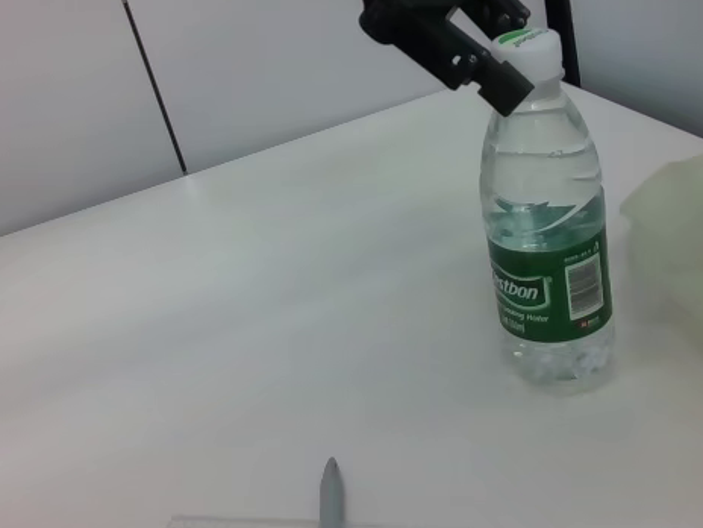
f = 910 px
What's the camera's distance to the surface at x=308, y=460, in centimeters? Roughly 48.0 centimeters.
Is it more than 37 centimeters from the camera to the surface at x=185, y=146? Yes.
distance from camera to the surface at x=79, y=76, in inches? The surface at x=79, y=76 sits about 32.2 inches away.
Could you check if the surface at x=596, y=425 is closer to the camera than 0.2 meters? No.
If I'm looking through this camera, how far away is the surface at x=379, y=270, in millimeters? 635 millimeters from the camera.
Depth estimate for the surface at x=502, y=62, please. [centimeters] Roughly 40.0 centimeters.
